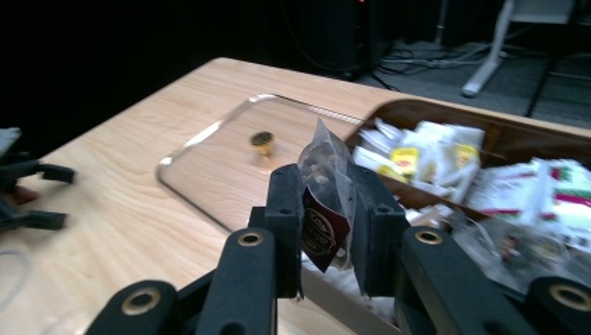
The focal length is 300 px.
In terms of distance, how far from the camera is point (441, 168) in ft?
0.98

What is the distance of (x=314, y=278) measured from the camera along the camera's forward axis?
22.5 cm

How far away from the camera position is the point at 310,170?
0.359 feet

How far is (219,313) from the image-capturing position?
0.160ft

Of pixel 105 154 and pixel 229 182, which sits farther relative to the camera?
pixel 105 154

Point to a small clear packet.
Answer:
(324, 203)

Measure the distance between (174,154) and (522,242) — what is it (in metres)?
0.43

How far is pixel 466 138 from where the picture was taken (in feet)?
1.08

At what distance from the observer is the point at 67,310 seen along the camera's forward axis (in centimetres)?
30.1

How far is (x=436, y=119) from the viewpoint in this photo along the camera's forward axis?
14.09 inches

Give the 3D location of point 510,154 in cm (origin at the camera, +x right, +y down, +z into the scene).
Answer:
(23.7, -1.4, 33.1)

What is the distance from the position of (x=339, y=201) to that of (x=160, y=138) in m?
0.48

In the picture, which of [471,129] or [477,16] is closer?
[471,129]

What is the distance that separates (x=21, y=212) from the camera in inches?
13.80

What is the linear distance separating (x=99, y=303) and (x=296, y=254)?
32.0 centimetres

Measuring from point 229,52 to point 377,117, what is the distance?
140.2 cm

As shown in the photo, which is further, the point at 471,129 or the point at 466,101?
the point at 466,101

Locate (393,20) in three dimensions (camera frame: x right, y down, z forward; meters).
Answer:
(0.572, -0.851, 1.748)
